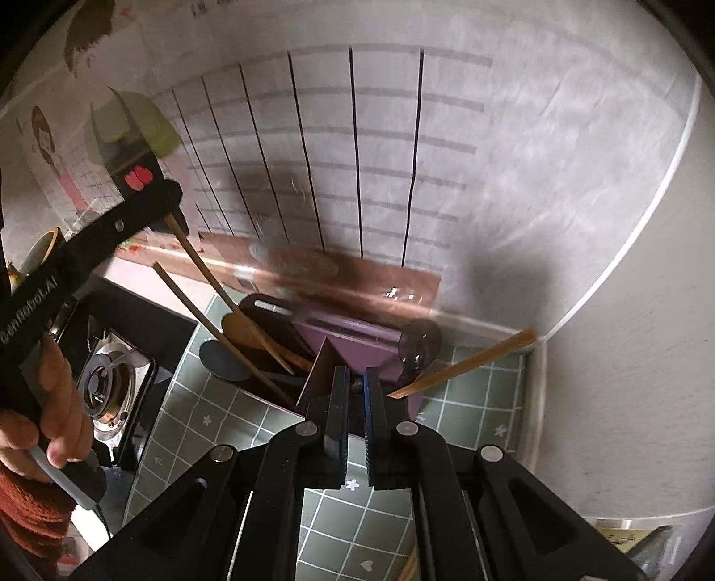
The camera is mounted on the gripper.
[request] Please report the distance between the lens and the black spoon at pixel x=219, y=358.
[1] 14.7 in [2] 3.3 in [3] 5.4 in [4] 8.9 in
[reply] 4
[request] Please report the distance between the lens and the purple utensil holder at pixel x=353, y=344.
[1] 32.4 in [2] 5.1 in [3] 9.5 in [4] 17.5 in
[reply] 3
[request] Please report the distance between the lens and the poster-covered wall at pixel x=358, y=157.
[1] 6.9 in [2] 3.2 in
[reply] 1
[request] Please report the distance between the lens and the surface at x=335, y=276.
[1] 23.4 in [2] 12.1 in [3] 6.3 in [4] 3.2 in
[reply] 2
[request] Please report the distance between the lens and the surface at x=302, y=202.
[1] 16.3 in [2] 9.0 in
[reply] 2
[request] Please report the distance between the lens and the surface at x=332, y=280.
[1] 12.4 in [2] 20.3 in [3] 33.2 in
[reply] 1
